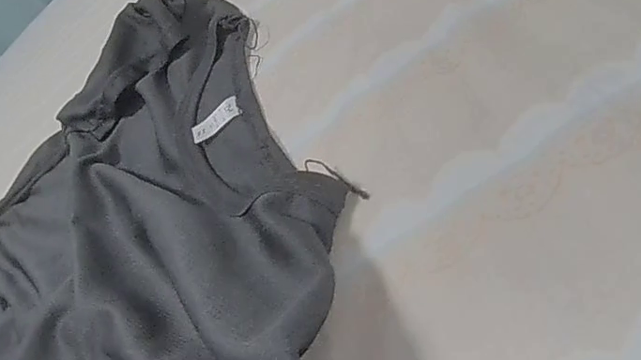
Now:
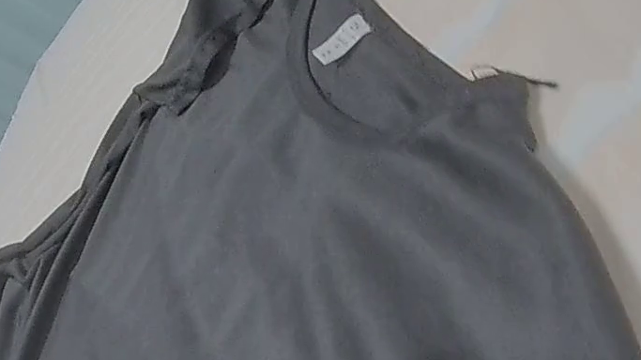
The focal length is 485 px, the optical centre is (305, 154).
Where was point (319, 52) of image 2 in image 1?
[198, 128]
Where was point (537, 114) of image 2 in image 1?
[348, 218]
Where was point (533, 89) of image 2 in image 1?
[350, 195]
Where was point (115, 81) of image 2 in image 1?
[43, 113]
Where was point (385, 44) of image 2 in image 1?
[247, 128]
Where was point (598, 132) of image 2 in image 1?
[386, 242]
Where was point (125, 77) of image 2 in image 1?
[51, 111]
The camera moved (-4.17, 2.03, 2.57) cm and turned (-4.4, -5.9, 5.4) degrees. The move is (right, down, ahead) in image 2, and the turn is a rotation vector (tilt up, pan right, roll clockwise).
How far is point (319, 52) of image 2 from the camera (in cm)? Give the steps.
Match in image 1: (198, 128)
Lens distortion: small
With the camera's turn undone = (198, 128) rotated by (4.4, 5.9, -5.4) degrees = (245, 99)
Shift in x = 245 - 319 = -74 px
Pixels from centre = 245 - 305 = -60 px
Depth = (focal length × move right - pixels from centre × move ahead) / shift = (485 × (-4.17) - (-60) × 2.57) / (-74) = (-2022.45 - (-154.2)) / (-74) = -1868.25 / (-74) = 25.2 cm
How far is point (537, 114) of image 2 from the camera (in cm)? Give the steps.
Match in image 1: (348, 218)
Lens distortion: too large to triangulate
Estimated depth ≈ 15.1 cm
